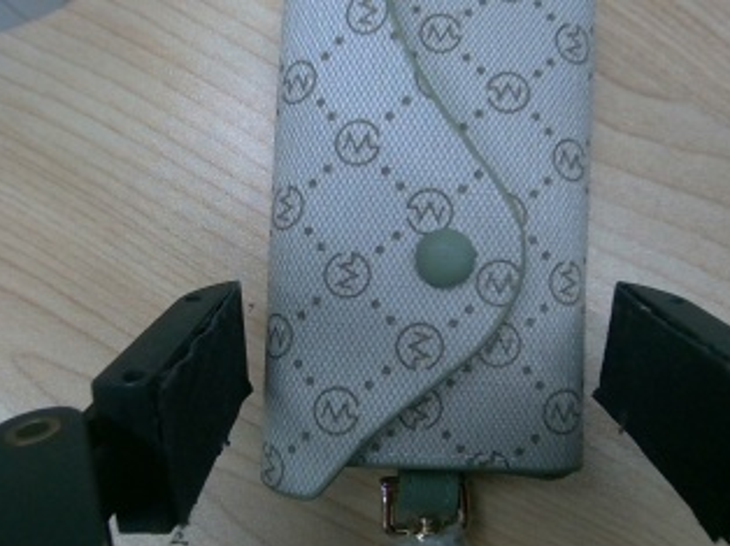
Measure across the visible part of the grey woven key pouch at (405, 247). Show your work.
Physical size ~ 6.0 cm
Endpoints: (272, 243), (583, 253)
Size in the image = sqrt((583 - 272)**2 + (253 - 243)**2) = 311 px
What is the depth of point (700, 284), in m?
0.114
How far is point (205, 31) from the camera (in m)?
0.118
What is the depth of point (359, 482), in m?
0.113
